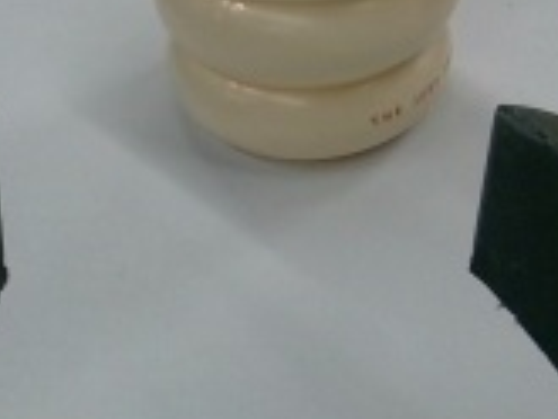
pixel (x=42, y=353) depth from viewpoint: 21.0cm
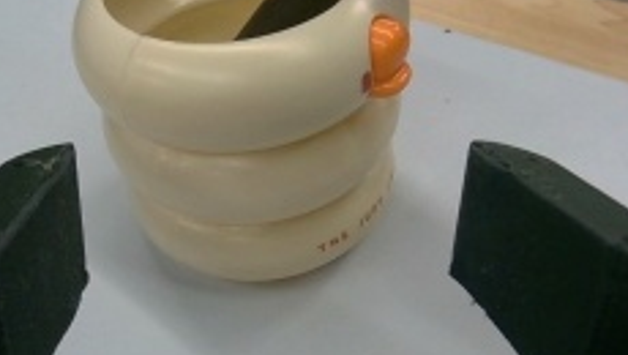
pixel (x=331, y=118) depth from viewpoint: 16.6cm
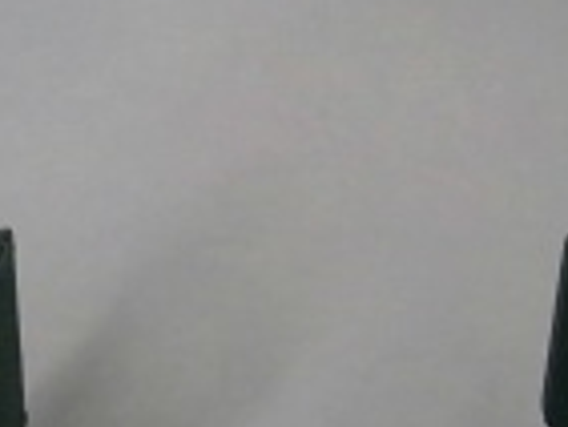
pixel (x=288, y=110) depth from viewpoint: 17.2cm
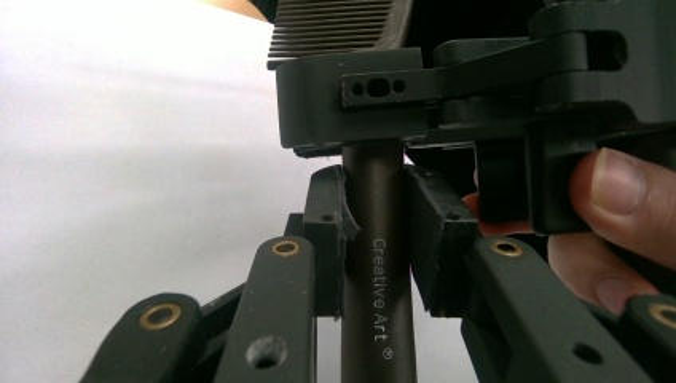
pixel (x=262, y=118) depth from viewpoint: 26.1cm
